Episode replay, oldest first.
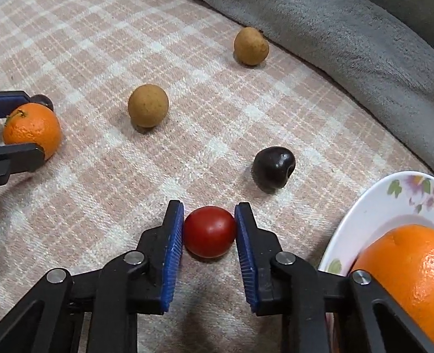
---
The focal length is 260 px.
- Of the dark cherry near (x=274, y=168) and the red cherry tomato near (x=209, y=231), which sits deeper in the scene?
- the dark cherry
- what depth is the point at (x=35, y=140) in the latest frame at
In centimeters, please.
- 11.1 centimetres
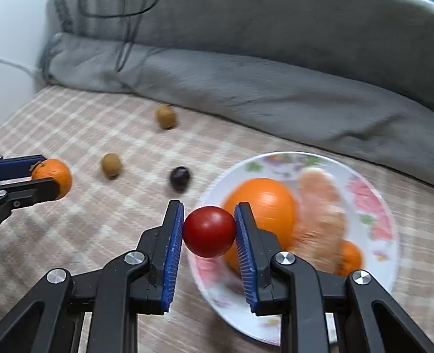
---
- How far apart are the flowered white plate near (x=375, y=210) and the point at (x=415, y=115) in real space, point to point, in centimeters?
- 13.5 centimetres
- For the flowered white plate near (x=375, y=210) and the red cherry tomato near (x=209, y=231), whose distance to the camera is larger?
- the flowered white plate
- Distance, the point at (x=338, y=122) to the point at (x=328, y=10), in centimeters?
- 13.1 centimetres
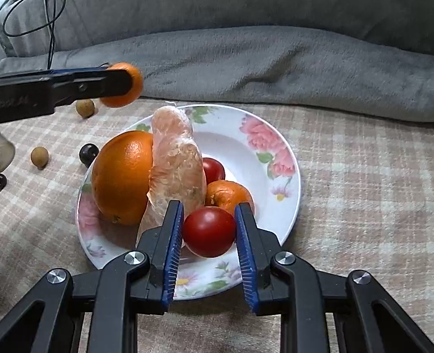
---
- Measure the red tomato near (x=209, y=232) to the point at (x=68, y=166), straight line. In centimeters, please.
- 23.5 centimetres
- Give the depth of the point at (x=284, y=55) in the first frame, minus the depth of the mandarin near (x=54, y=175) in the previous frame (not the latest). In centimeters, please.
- 3.1 centimetres
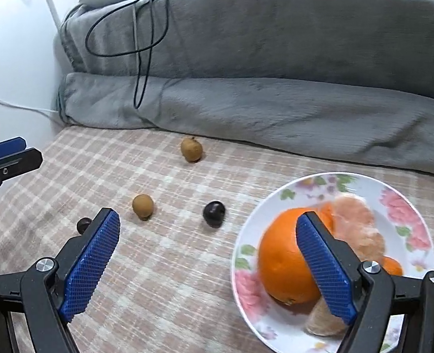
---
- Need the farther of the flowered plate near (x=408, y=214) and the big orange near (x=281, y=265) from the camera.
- the flowered plate
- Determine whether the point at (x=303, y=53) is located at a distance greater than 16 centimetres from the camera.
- yes
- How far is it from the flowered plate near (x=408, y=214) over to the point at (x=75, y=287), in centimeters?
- 25.1 centimetres
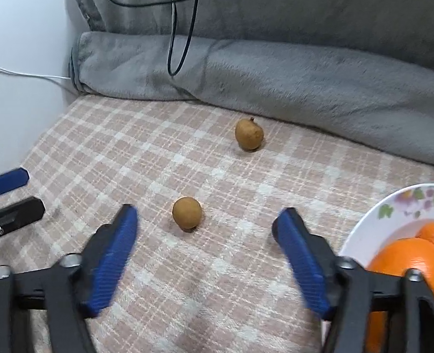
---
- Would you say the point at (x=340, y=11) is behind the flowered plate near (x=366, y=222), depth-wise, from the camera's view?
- yes
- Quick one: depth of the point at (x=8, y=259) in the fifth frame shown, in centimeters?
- 21.9 centimetres
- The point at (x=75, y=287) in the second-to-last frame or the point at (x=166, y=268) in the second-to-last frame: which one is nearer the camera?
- the point at (x=75, y=287) in the second-to-last frame
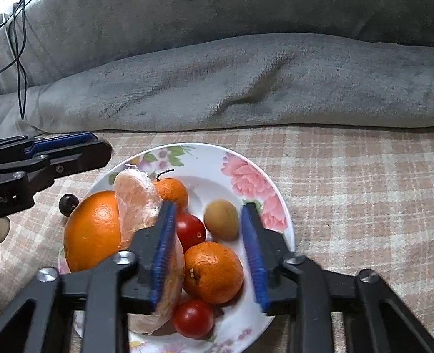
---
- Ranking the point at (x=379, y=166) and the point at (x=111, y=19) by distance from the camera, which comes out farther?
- the point at (x=111, y=19)
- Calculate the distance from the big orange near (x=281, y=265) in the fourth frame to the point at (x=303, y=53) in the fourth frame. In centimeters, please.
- 23.7 centimetres
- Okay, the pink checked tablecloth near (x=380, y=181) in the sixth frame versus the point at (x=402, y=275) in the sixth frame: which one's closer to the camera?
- the point at (x=402, y=275) in the sixth frame
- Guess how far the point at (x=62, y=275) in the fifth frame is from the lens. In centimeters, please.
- 6.5 centimetres
